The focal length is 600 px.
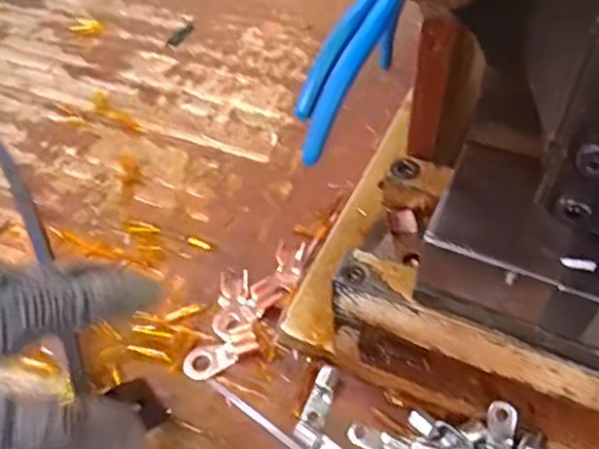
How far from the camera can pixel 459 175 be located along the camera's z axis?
243 millimetres

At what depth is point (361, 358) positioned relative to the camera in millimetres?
312

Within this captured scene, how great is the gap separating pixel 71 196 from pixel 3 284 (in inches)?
8.56

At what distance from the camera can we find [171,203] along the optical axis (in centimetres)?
41.1

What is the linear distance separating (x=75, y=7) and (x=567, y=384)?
524 mm

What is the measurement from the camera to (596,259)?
21.4cm

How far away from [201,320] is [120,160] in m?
0.152

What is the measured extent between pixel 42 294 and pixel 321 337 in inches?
6.25

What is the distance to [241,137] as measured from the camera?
44.9 cm

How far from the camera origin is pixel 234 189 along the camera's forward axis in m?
0.419

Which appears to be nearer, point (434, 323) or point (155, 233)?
point (434, 323)

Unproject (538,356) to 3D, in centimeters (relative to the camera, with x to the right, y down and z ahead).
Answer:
(9.5, 5.2, 24.0)

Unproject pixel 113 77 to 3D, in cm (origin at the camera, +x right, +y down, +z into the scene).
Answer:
(-15.4, -12.2, 49.9)

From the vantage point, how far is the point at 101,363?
332 millimetres

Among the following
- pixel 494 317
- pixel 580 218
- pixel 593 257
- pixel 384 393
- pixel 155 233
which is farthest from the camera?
pixel 155 233

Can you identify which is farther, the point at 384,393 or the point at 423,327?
the point at 384,393

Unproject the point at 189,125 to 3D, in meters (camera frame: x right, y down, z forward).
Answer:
(-0.084, -0.075, 0.461)

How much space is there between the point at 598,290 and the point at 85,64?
44.7cm

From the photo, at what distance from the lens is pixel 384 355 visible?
312mm

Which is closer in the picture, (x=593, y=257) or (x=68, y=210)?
(x=593, y=257)

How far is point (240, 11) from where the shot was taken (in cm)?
55.4

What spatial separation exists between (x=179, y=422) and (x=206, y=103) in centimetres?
25.6

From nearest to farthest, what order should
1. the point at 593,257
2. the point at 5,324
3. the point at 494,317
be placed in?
the point at 5,324
the point at 593,257
the point at 494,317
